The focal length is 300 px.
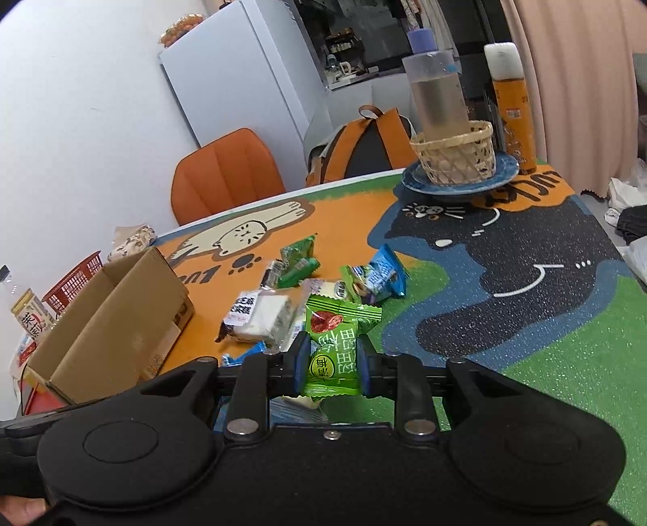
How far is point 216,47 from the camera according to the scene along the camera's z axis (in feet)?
3.01

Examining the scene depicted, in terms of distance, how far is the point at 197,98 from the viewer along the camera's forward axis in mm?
1076

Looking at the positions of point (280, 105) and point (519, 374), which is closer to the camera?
point (519, 374)

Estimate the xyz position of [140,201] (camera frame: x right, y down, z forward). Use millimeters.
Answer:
(-737, -250, 973)

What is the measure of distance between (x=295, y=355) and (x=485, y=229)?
26.4 cm

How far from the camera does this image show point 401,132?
696 millimetres

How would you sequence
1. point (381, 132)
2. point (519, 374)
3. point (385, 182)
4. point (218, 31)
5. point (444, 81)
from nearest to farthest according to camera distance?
point (519, 374) → point (444, 81) → point (385, 182) → point (381, 132) → point (218, 31)

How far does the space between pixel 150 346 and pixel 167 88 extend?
1.32 meters

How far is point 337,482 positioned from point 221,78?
1.34 metres

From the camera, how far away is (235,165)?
3.694 ft

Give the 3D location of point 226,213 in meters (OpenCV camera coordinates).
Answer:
(-0.246, -0.124, 0.669)

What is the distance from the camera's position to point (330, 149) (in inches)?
32.90

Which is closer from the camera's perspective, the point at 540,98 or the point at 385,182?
the point at 385,182

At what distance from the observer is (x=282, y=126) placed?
43.53 inches

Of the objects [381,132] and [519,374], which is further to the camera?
[381,132]

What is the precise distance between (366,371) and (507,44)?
392 millimetres

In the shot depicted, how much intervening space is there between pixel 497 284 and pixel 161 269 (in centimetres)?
34.3

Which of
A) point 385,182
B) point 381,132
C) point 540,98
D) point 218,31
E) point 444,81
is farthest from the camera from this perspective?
point 540,98

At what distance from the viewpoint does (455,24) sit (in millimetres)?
2061

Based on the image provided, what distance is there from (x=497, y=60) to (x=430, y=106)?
0.397 ft

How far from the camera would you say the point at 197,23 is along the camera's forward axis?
0.88 m

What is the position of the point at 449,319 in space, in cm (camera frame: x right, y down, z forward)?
(9.1, 4.1, 22.0)

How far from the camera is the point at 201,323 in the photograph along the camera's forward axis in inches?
13.16
